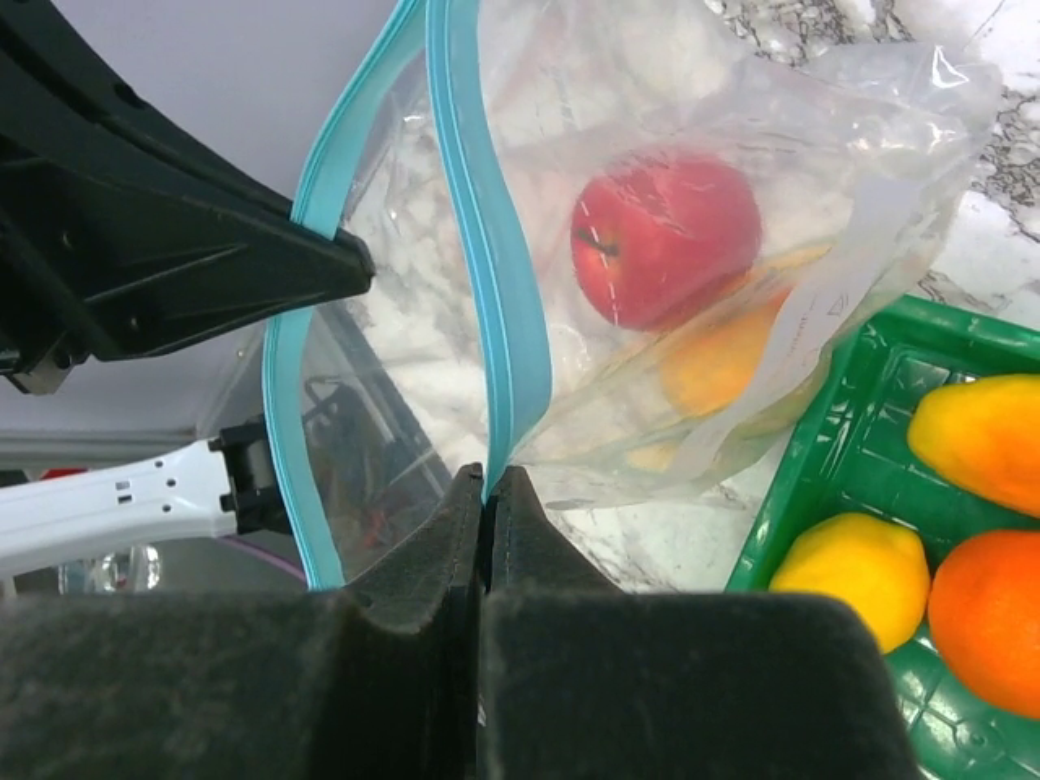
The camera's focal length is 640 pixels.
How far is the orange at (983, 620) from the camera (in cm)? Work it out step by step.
Real size ≈ 6.8 cm
Opposite edges: (983, 533), (983, 699)
Size in the image = 699 - 533 = 166 px
Distance = focal length * real size / size in the image = 640 * 6.8 / 166 = 26.2 cm
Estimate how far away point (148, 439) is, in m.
0.781
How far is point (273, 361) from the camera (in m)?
0.207
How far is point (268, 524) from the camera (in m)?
0.481
